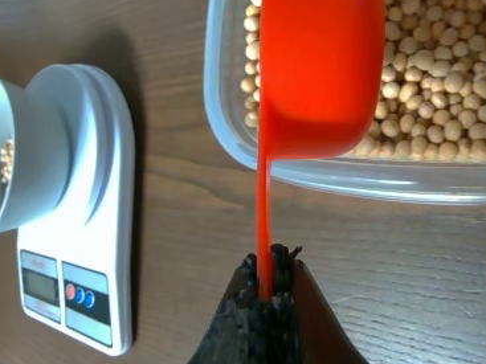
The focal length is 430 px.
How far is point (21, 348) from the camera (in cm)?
42.5
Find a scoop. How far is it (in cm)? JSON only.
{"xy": [322, 37], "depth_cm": 10.1}
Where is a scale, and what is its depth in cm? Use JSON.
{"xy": [74, 246], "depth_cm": 33.7}
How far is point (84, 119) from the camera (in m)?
0.314
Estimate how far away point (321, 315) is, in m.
0.069
